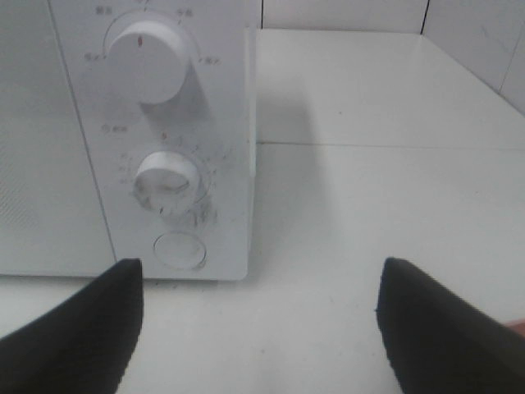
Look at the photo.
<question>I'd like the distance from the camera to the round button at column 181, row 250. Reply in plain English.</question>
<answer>Around 28.5 centimetres.</answer>
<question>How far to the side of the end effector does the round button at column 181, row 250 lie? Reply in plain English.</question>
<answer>About 5.3 centimetres to the left, I think.</answer>
